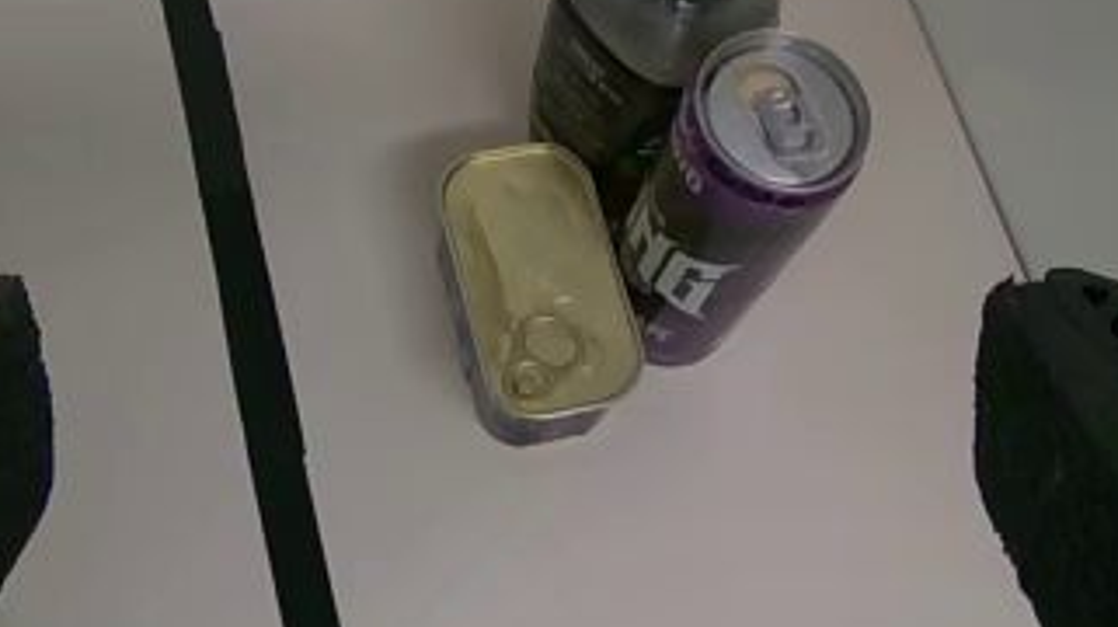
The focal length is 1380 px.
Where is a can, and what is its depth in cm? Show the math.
Pixel: (774, 123)
Edges: (662, 154), (798, 244)
Apparent size = √((798 − 662)² + (244 − 154)²) = 163 px
Actual size ≈ 5.0 cm
Depth = focal length × actual size / apparent size = 1380 × 5.0 / 163 = 42.3 cm
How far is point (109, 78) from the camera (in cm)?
53.0
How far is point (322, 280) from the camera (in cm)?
51.3
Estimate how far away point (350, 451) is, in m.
0.487
